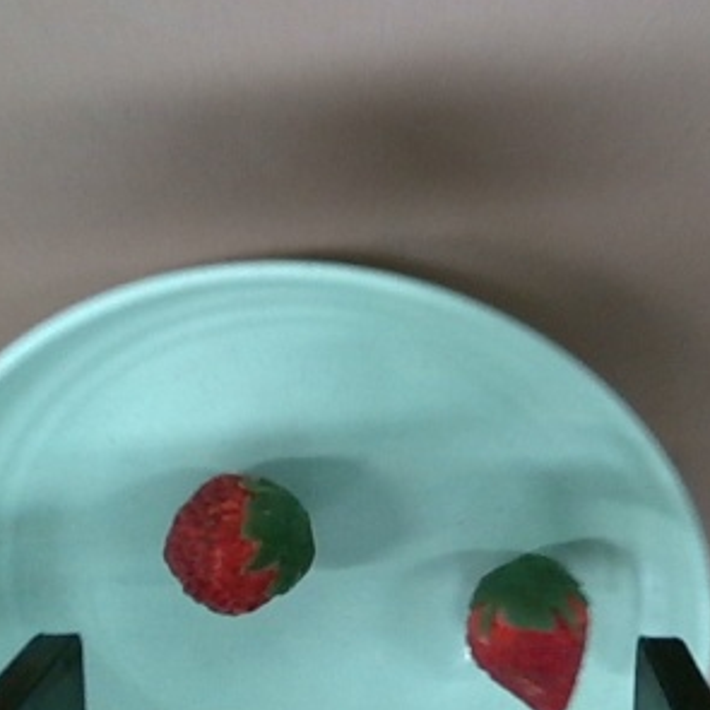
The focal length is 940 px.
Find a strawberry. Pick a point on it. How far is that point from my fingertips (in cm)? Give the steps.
Where the fingertips would meet: at (362, 656), depth: about 16.4 cm
Strawberry: at (239, 540), depth: about 20.8 cm
Forward = object depth - fingertip depth = 20.8 - 16.4 = 4.4 cm
Right of the fingertips: about -3.0 cm
Down from the fingertips: about -1.0 cm
Distance = sqrt(forward^2 + right^2 + down^2) = sqrt(4.4^2 + (-3.0)^2 + (-1.0)^2) = 5.4 cm
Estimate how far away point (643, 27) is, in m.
0.199
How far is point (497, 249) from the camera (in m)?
0.216
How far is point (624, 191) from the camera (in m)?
0.211
